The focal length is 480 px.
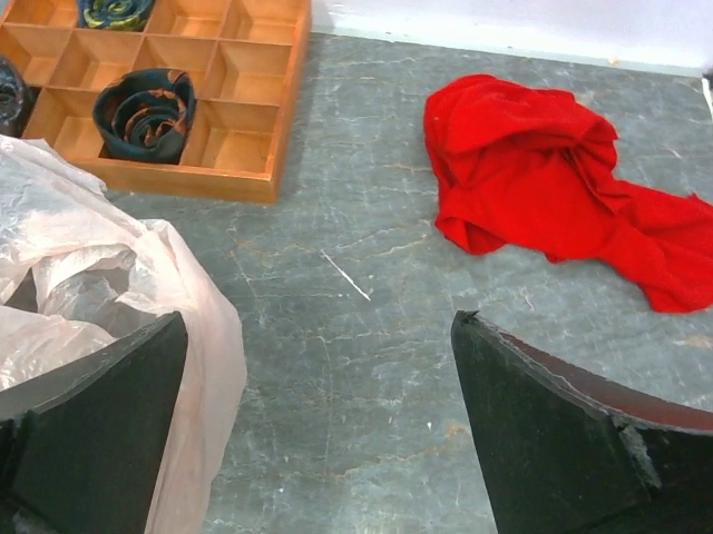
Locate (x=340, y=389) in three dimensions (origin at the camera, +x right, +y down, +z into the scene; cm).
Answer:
(-1.5, 10.7, 41.9)

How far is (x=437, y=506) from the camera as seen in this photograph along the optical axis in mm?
387

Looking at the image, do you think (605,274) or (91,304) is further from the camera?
(605,274)

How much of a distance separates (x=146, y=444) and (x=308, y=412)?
12.17 inches

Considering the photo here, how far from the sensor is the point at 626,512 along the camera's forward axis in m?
0.068

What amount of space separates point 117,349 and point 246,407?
1.059 ft

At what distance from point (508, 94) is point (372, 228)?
180 millimetres

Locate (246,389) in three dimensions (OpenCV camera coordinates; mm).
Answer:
(-96, 108, 415)

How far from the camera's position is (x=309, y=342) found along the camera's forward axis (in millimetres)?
434

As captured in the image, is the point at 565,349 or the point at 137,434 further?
the point at 565,349

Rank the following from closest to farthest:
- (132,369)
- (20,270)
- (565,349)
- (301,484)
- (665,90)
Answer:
(132,369) < (20,270) < (301,484) < (565,349) < (665,90)

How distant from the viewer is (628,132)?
54.4cm

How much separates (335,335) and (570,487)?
0.361m

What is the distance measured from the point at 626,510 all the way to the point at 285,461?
14.30 inches

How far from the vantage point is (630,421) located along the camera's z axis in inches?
2.70

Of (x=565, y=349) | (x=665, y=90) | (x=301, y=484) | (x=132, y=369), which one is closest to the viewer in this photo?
(x=132, y=369)

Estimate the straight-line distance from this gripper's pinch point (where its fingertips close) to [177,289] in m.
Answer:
0.050

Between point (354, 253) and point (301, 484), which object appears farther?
point (354, 253)

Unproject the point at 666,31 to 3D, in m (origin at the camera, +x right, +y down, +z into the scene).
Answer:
(0.348, -0.266, 0.565)

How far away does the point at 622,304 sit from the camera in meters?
0.462

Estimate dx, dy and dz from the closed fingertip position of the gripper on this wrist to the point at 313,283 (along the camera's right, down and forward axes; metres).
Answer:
(-0.029, -0.002, 0.308)

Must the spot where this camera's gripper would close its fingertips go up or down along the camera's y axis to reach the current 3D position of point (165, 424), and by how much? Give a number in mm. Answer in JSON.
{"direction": "down", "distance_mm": 25}

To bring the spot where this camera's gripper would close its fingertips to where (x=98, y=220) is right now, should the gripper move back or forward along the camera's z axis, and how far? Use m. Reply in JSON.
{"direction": "forward", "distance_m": 0.022}

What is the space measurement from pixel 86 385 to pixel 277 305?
363mm

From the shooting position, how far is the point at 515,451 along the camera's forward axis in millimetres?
104

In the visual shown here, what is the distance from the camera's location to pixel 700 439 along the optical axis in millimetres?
55

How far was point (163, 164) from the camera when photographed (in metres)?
0.448
